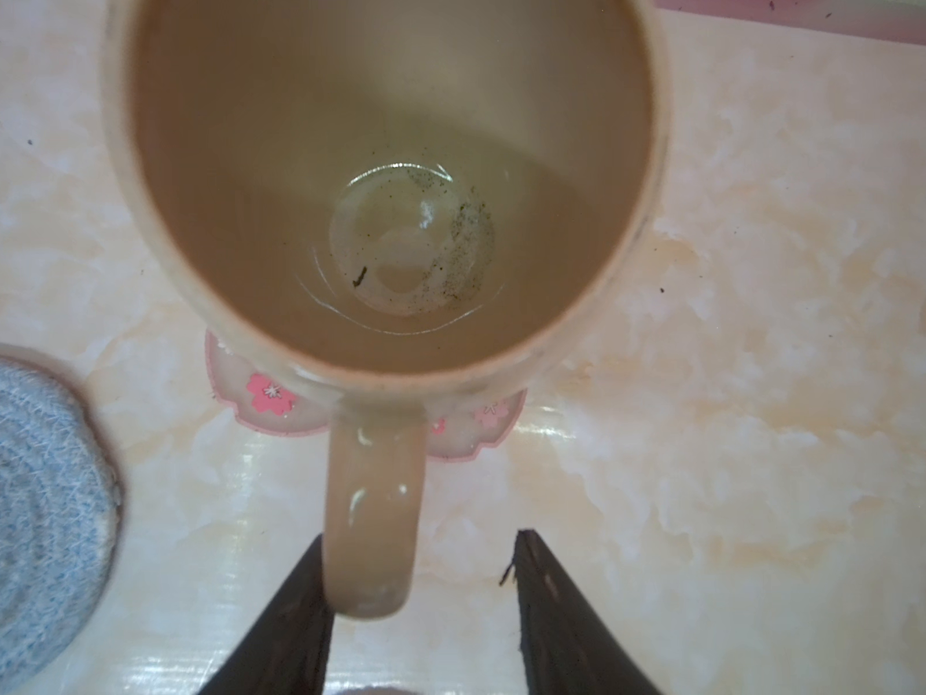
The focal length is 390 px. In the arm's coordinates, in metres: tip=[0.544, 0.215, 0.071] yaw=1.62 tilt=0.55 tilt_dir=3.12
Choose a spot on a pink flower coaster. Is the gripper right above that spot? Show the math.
Pink flower coaster: pixel (273, 403)
Going straight down, the gripper lands at: (415, 487)
Offset right in the image ≈ -0.053 m
Offset up in the image ≈ 0.031 m
Image right, in the arm's axes = (cos(yaw), sin(yaw)) = (cos(1.62), sin(1.62)) = (-0.049, 0.999)
Image up, in the arm's axes = (-sin(yaw), cos(yaw)) = (-0.999, -0.049)
Move = offset right * image right + offset up * image up = -0.053 * (-0.049, 0.999) + 0.031 * (-0.999, -0.049) = (-0.028, -0.054) m
Goal = tip + move = (0.544, 0.215) + (-0.028, -0.054) = (0.516, 0.161) m
Length of the move = sqrt((-0.028)^2 + (-0.054)^2) = 0.061 m
Lined up (within 0.02 m)? 0.061 >= 0.02, so no
